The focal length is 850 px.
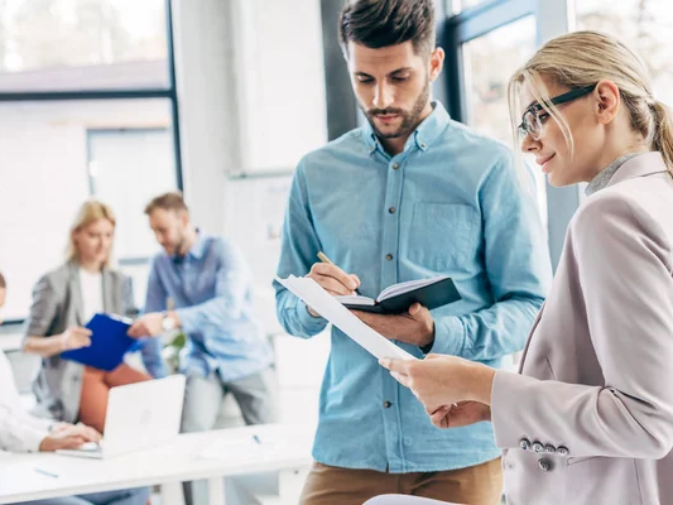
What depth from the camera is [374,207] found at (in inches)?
77.7

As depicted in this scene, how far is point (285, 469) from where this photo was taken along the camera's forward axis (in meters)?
2.85

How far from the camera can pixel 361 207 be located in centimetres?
198

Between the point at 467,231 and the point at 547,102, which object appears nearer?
the point at 547,102

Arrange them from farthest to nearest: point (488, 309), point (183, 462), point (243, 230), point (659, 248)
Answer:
point (243, 230) > point (183, 462) > point (488, 309) > point (659, 248)

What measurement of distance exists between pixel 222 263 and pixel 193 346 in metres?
0.47

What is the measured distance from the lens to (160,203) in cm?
442

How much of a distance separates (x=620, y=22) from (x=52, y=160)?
4.33 metres

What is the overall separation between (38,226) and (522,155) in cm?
501

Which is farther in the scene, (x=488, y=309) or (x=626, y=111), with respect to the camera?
(x=488, y=309)

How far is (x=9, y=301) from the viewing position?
5783 mm

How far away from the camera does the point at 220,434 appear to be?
319 centimetres

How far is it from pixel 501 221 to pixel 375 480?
2.10 ft

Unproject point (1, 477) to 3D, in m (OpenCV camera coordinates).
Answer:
(-1.07, 0.72, 2.73)

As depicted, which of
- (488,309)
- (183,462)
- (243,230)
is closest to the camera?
(488,309)

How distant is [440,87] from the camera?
3990 mm

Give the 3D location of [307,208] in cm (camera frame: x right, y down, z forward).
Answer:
(-7, -11, 209)

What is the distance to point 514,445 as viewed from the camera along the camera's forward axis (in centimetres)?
119

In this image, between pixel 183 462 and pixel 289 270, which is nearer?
pixel 289 270

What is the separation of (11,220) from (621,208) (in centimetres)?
545

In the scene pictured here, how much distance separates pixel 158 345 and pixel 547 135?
3.95 meters

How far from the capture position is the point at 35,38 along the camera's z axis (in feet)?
19.6

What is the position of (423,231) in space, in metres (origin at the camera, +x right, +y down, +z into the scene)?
(0.20, -0.05, 1.92)
